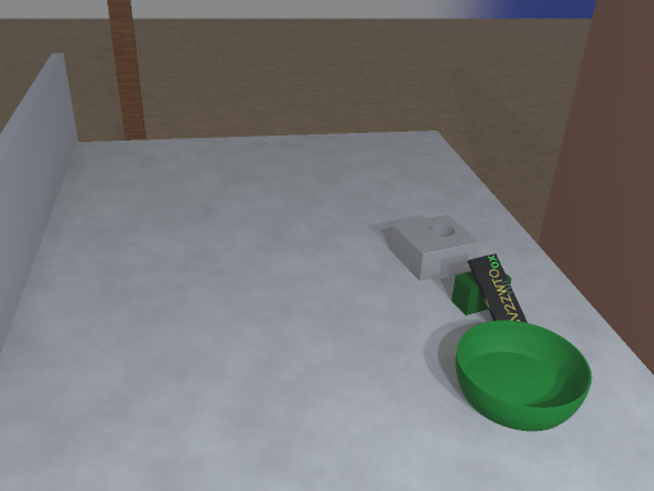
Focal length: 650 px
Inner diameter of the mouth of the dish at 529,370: 0.144 meters
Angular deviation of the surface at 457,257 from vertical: 0 deg
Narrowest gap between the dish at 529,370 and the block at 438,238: 0.160 meters
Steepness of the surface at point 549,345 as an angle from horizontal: 80 deg
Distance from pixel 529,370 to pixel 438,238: 0.249 meters
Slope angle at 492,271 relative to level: 35 deg
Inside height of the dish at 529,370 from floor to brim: 0.041 meters
